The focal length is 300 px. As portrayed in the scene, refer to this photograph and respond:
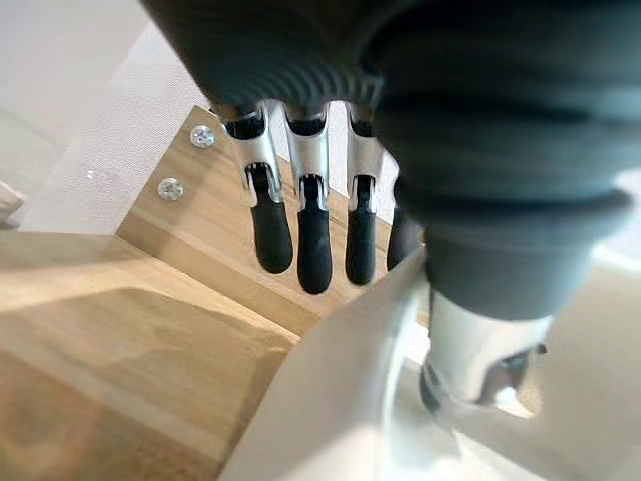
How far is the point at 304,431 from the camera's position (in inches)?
2.42

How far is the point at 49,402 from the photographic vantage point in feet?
0.140

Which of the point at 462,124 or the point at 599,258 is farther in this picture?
the point at 599,258

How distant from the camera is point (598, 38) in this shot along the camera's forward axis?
0.038m

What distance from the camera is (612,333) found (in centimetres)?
13.5

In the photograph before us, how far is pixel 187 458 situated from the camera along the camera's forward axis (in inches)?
1.88

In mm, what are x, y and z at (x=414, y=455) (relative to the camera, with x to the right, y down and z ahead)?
(34, 84, 122)

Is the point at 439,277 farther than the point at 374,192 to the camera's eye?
No

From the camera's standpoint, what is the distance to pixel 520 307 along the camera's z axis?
65 millimetres

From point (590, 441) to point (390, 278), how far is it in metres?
0.145

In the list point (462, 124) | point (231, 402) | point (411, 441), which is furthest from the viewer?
point (411, 441)

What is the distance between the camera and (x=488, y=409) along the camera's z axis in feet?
0.500

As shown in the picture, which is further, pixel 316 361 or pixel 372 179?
pixel 372 179

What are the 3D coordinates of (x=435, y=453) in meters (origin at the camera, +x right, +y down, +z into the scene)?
(0.044, 0.086, 0.126)

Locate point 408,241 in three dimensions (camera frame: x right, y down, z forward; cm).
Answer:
(3.4, -0.3, 13.2)

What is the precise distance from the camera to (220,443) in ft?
0.182

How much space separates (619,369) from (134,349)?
19.1 centimetres

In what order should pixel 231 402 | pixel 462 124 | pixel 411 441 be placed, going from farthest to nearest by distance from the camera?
pixel 411 441 > pixel 231 402 > pixel 462 124

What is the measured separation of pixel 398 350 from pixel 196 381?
46 millimetres

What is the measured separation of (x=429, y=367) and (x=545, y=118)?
0.077m

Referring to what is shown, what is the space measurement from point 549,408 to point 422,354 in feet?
0.204

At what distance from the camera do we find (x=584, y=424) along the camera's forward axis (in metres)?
0.141
